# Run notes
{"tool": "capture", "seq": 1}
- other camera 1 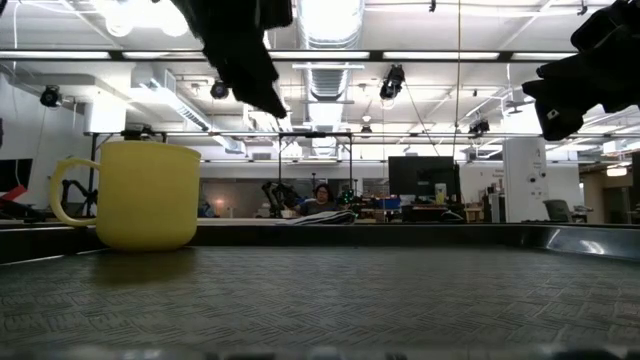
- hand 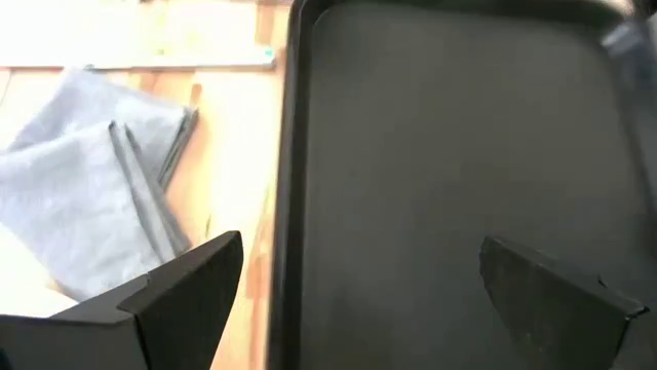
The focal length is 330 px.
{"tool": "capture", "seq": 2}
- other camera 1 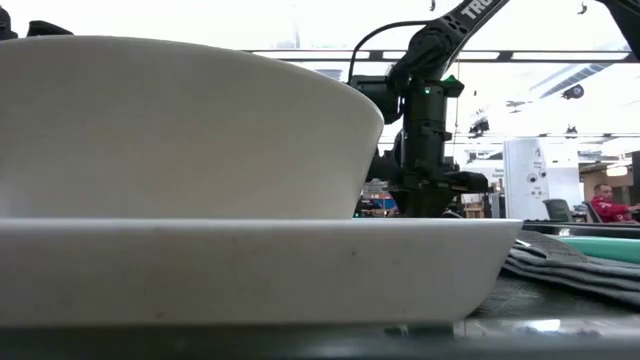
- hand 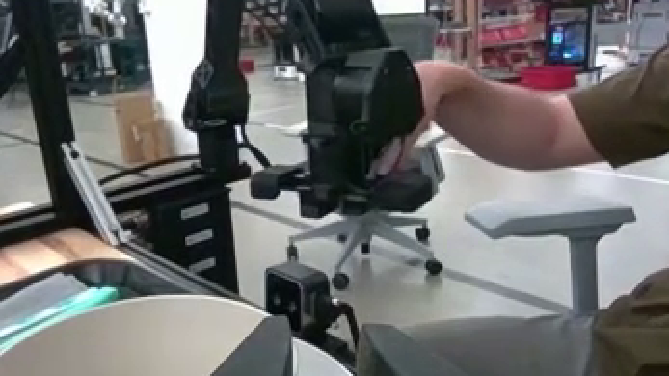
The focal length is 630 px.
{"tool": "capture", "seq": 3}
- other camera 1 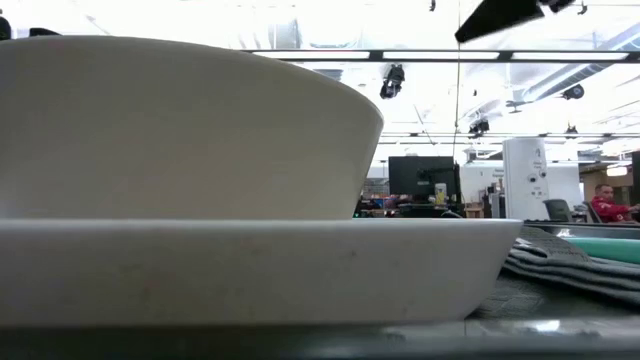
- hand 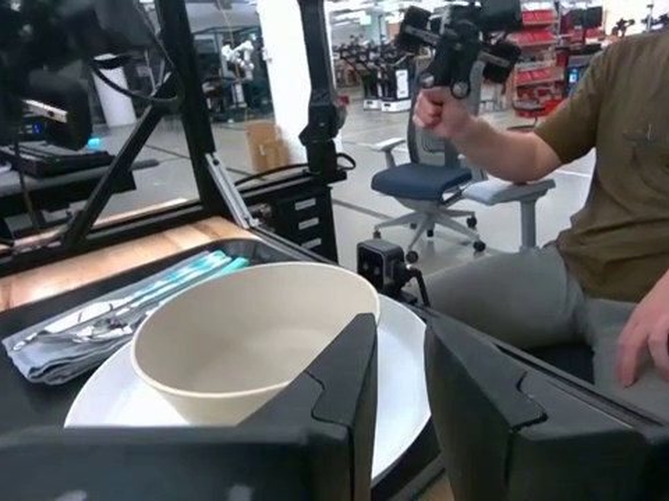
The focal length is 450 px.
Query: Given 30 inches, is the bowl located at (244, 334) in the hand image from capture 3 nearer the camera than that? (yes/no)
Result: Yes
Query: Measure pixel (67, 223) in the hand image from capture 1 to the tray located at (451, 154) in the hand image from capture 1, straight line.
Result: 12.8 inches
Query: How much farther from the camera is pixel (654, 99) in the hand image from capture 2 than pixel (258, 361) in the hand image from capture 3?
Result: 8.5 inches
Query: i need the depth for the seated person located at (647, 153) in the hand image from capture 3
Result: 22.2 inches
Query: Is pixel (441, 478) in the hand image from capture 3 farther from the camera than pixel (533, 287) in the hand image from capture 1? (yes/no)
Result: Yes
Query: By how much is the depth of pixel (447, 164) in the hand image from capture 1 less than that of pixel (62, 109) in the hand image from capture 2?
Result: 14.9 inches
